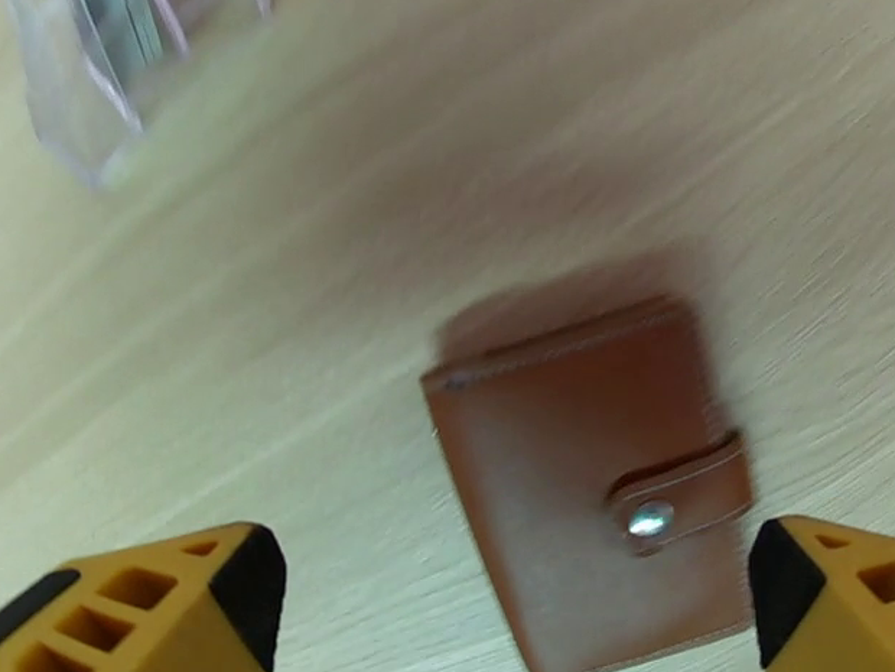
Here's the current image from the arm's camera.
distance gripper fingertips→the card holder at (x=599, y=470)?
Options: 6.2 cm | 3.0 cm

6.2 cm

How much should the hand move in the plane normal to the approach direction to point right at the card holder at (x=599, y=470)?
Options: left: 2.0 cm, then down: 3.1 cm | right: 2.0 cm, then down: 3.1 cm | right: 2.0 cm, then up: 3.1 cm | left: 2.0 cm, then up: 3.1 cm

right: 2.0 cm, then down: 3.1 cm

